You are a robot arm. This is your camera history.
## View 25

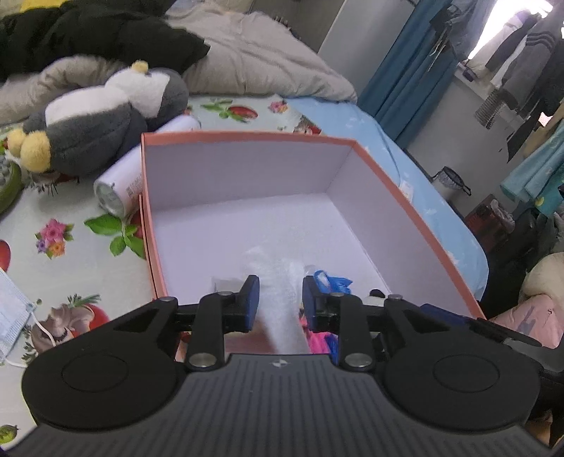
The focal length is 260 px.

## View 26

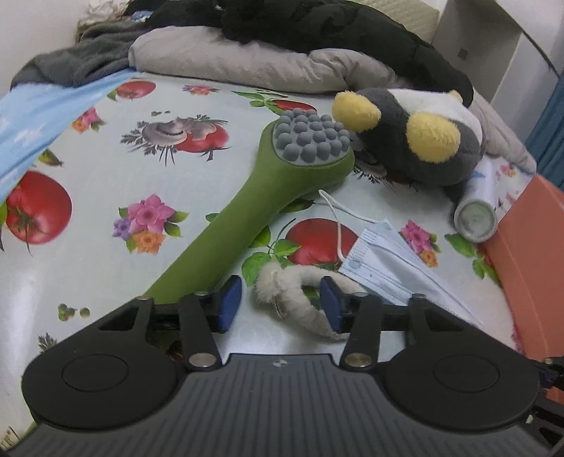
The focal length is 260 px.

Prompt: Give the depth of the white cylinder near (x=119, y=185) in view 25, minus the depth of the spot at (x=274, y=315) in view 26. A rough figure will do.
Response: 4 in

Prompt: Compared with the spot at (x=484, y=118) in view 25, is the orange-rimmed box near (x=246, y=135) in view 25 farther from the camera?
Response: No

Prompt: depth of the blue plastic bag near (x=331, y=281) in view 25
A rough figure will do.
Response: Around 11 in

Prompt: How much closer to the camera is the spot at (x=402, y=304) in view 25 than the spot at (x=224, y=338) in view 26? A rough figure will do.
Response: 2 in

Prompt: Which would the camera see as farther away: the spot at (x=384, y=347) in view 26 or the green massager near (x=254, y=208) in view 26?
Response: The green massager near (x=254, y=208) in view 26

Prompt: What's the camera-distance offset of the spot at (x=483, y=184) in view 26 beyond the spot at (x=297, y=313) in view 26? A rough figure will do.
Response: Around 5 in

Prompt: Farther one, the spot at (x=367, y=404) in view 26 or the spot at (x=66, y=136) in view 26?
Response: The spot at (x=66, y=136) in view 26

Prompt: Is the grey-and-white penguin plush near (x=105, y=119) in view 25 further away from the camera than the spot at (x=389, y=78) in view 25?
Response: No

